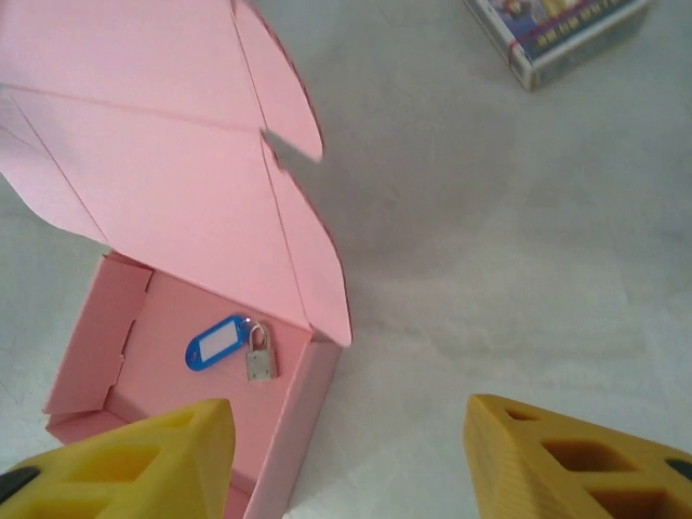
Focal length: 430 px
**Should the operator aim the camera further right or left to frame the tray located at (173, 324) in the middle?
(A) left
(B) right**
A

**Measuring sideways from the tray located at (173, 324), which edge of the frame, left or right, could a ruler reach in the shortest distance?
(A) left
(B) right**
A

